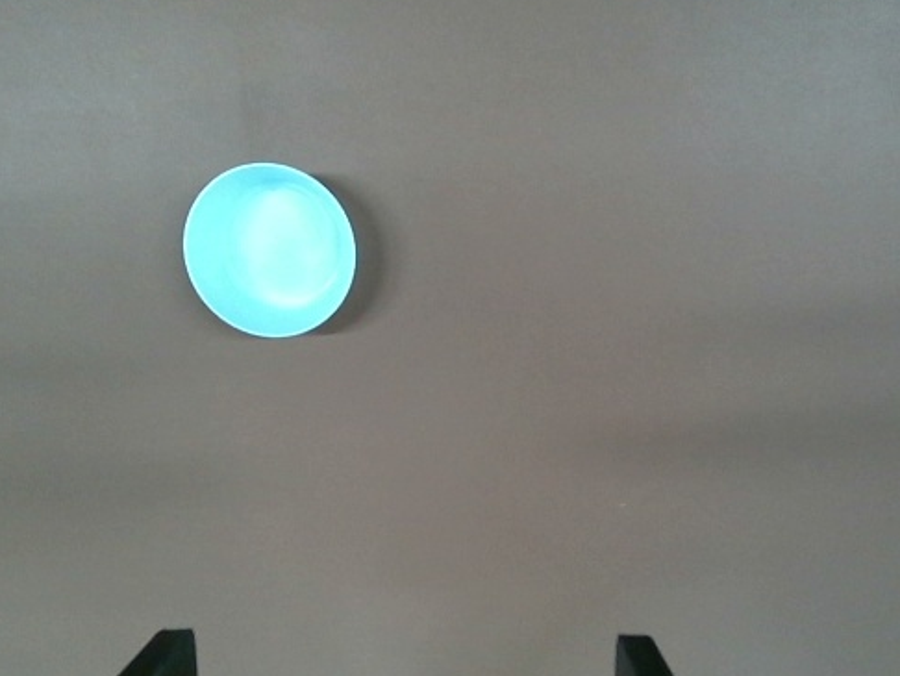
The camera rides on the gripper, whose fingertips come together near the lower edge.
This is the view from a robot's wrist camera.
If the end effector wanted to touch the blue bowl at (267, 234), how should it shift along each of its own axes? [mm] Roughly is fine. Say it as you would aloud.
One hundred twenty-nine millimetres to the left, one hundred thirty-two millimetres up, three hundred eighty-seven millimetres forward
